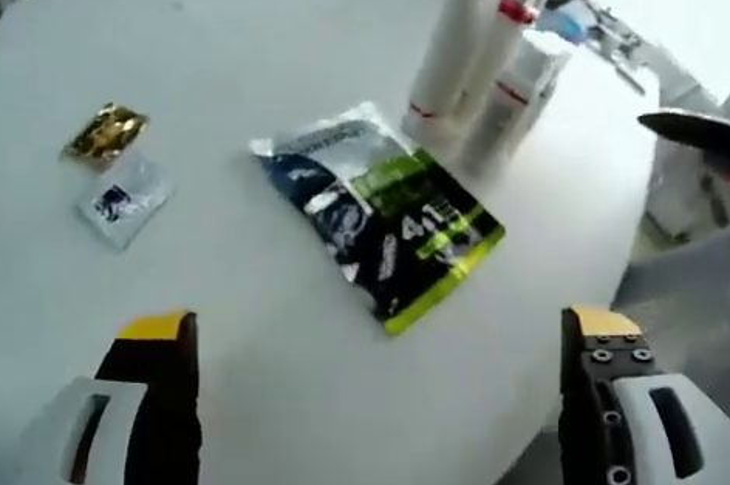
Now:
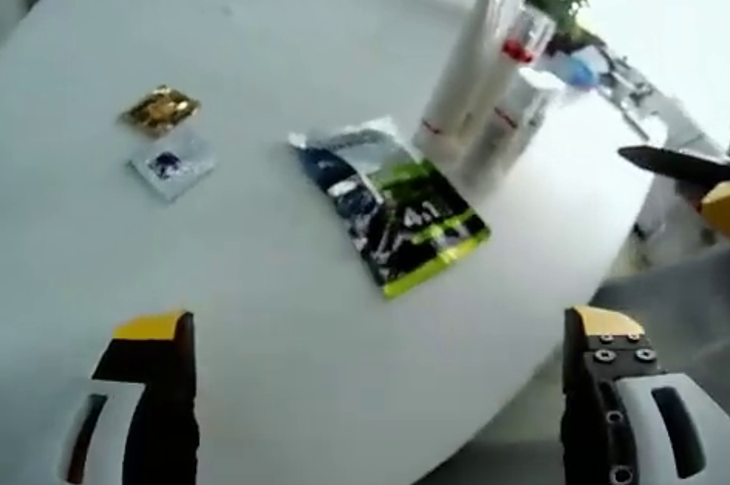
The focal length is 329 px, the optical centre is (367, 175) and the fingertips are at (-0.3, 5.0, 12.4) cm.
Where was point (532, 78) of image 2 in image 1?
[539, 42]
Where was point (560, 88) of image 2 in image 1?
[570, 52]
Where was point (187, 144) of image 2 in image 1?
[135, 173]
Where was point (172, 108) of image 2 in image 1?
[118, 130]
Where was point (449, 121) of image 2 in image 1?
[442, 101]
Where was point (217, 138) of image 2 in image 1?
[170, 158]
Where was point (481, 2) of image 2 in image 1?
out of view
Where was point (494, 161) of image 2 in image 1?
[500, 144]
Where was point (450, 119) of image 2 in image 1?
[443, 99]
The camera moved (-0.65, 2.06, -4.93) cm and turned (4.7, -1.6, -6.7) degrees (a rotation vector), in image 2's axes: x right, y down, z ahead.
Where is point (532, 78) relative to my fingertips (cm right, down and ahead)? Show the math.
Same point in image 1: (539, 42)
Lens distortion: too large to triangulate
Depth ≈ 23.8 cm
Right of the camera ≈ 13.6 cm
Down from the camera ≈ -8.0 cm
Offset = (right, down, depth) - fingertips = (13.6, -8.0, 23.8) - (-0.3, 5.0, 12.4) = (13.9, -13.0, 11.4) cm
Between the fingers? no
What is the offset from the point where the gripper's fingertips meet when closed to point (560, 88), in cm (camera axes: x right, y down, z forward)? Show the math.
Same point in image 1: (570, 52)
Lens distortion: too large to triangulate
Depth ≈ 24.1 cm
Right of the camera ≈ 16.6 cm
Down from the camera ≈ -7.4 cm
Offset = (right, down, depth) - fingertips = (16.6, -7.4, 24.1) - (-0.3, 5.0, 12.4) = (16.9, -12.4, 11.7) cm
Between the fingers? no
